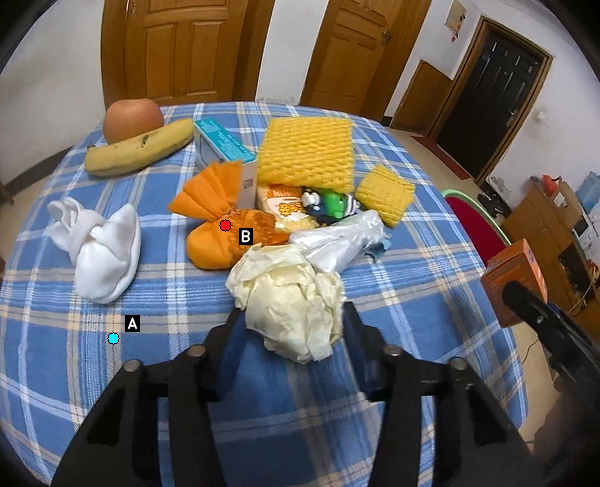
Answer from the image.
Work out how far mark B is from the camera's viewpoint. 5.5in
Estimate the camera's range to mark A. 4.0in
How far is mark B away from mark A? 4.2in
